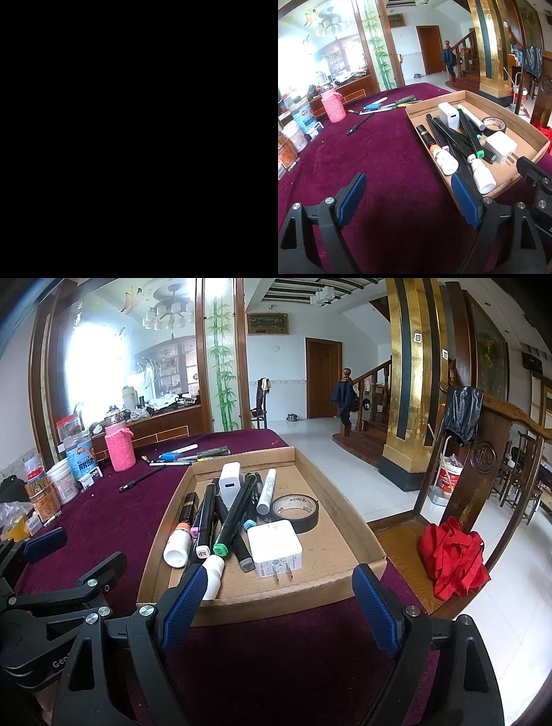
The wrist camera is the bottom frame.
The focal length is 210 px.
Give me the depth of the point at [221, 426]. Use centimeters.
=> 133.9
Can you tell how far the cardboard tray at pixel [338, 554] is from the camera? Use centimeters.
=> 20.4
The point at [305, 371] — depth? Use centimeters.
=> 404.4
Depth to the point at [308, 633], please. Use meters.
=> 0.145
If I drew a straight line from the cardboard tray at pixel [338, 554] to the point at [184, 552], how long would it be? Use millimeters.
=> 154
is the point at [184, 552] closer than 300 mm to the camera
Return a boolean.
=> True
